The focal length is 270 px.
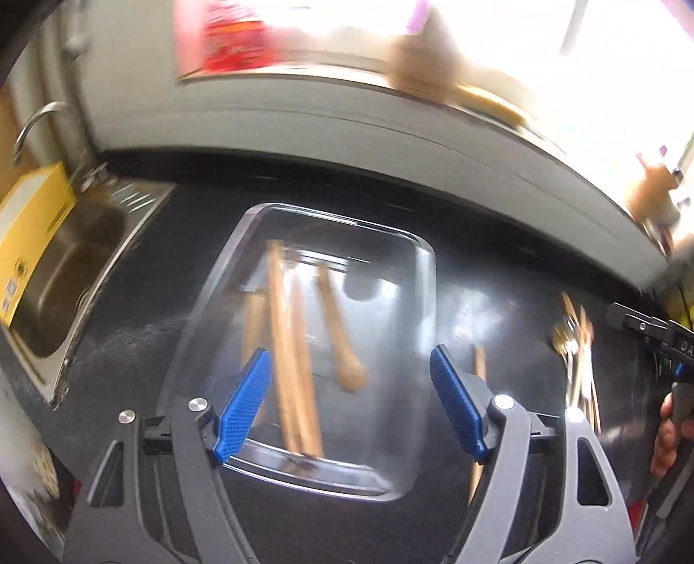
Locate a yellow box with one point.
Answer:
(31, 233)

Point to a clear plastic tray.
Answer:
(427, 277)

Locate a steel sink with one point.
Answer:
(77, 260)

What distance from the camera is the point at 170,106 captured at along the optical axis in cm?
30.7

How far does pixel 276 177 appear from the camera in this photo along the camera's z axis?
15.63 inches

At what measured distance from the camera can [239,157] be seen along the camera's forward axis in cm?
37.7

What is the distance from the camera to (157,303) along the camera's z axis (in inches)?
10.07

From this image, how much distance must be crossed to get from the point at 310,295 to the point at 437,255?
7.29 inches

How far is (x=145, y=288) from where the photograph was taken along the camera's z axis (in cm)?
26.3

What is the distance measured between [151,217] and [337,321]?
1.081 feet

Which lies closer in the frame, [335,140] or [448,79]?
[448,79]

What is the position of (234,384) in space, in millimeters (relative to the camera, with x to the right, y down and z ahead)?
(-42, 38, 87)

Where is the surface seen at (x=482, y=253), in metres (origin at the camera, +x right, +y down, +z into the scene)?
(0.207, -0.043, 0.373)

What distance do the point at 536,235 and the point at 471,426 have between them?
43.5cm

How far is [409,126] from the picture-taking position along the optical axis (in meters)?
0.30

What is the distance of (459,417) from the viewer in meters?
0.08

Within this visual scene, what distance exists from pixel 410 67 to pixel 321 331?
0.32 metres

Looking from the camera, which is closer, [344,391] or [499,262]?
[344,391]

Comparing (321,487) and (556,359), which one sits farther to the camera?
(556,359)

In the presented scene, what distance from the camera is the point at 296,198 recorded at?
1.245 feet
